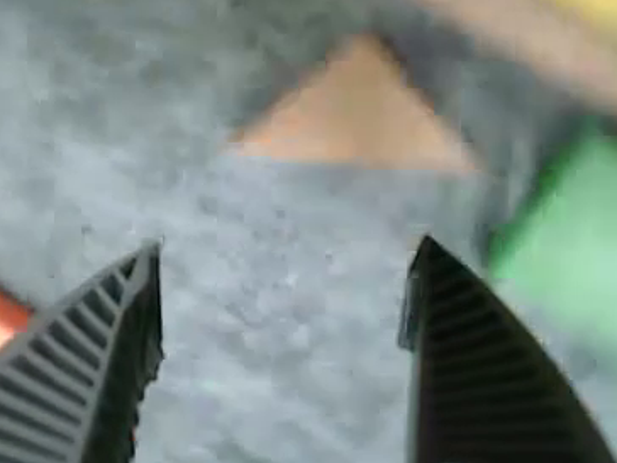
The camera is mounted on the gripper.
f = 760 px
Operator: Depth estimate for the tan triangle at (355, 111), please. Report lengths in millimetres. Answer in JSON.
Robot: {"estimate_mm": 146}
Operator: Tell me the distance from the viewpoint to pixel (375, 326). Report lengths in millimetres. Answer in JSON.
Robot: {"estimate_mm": 169}
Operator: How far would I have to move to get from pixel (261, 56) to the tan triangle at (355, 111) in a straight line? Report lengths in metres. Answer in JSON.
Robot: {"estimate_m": 0.021}
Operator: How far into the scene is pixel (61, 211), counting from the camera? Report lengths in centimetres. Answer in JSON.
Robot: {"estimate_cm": 16.4}
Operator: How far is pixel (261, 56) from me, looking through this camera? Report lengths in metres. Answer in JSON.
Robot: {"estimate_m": 0.144}
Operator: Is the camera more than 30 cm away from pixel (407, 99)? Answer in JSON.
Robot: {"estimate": false}
